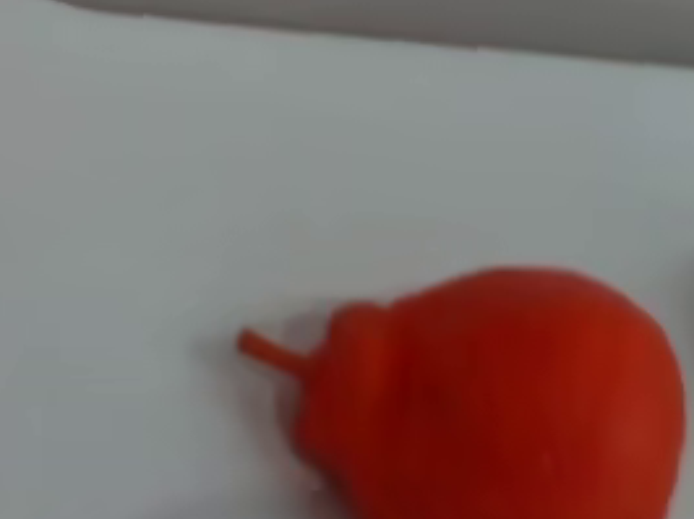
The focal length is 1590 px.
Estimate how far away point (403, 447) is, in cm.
35.4
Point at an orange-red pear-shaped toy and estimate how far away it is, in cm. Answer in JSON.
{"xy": [494, 413], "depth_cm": 34.5}
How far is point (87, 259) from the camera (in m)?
0.38
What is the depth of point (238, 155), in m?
0.42
